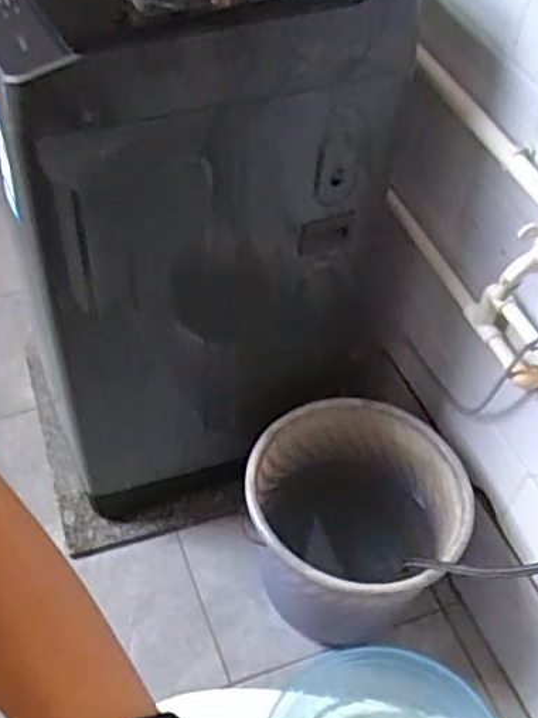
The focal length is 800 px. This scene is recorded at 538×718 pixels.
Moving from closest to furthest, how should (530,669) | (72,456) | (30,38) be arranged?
(30,38)
(530,669)
(72,456)

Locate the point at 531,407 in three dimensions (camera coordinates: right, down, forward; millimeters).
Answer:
(364, 68, 1111)

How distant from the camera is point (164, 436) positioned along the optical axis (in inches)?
62.53

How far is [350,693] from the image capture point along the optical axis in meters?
0.867

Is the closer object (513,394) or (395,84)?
(395,84)

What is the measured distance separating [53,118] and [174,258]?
1.296 ft

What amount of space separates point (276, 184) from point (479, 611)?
2.525 feet

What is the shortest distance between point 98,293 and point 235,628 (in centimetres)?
64.5

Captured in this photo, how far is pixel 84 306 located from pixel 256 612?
62.8cm

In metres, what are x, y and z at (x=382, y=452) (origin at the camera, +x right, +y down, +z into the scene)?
(0.192, 0.159, 1.345)

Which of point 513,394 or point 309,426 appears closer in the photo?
point 513,394

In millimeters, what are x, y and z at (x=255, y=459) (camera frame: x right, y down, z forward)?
(-21, 155, 1221)

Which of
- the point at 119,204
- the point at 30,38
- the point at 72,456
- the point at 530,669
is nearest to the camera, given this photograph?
the point at 30,38

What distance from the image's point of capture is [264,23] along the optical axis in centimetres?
87.8

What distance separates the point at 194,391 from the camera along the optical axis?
1.521m

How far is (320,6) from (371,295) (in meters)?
0.515

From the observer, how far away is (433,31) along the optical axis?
978mm

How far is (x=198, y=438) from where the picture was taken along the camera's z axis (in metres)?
1.591

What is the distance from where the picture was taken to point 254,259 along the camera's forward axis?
125.0 cm

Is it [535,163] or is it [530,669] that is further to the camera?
[530,669]

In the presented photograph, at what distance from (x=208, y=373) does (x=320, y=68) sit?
2.080ft

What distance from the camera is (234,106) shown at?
0.945 metres

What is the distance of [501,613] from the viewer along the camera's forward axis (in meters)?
1.265
